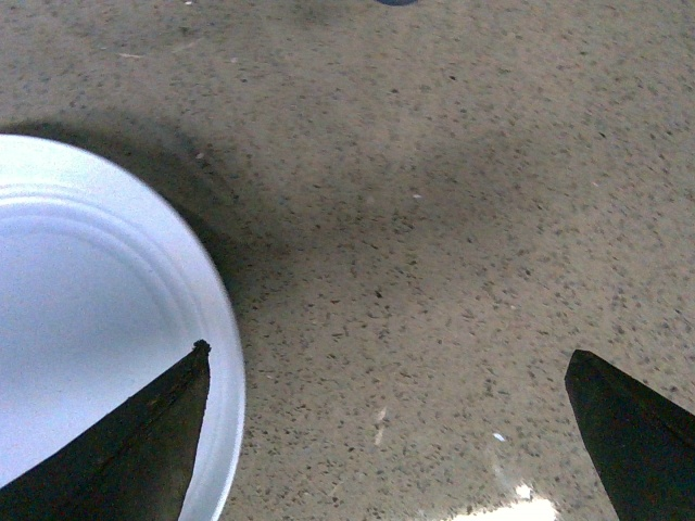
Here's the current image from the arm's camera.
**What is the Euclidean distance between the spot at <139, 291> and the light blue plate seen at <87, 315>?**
2.5 cm

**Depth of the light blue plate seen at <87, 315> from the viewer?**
19.9 cm

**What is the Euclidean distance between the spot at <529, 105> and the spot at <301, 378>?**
18.2 cm

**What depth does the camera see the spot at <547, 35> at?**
23.3 cm

